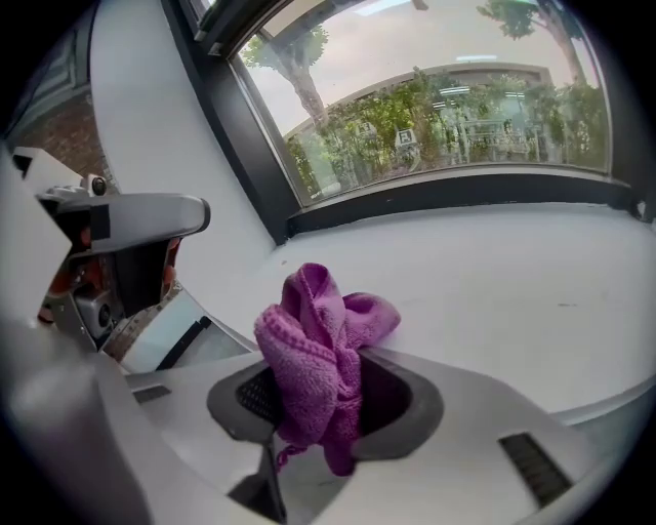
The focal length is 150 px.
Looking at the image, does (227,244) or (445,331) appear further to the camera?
(227,244)

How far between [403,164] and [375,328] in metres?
0.356

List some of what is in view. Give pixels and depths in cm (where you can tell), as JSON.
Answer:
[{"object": "white sill", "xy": [492, 277]}, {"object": "cloth", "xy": [312, 354], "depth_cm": 6.4}]

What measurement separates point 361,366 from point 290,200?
43.8cm

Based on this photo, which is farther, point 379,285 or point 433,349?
point 379,285

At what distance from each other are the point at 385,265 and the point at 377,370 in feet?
0.460

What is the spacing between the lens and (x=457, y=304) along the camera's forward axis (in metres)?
0.107

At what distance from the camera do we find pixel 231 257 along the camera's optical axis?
323 mm

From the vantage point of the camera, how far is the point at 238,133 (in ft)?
0.891

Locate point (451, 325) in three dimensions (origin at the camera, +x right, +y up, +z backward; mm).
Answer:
(95, -45, -98)

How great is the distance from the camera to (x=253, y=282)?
0.310 m

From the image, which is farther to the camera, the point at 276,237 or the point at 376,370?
the point at 276,237

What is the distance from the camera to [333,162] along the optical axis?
1.195 ft

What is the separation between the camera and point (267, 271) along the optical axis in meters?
0.323

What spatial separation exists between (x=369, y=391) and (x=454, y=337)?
0.075 meters

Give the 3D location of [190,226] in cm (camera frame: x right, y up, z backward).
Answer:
(-8.6, 2.6, -7.6)

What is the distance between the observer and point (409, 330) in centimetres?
11.2

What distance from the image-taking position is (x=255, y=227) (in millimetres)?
376
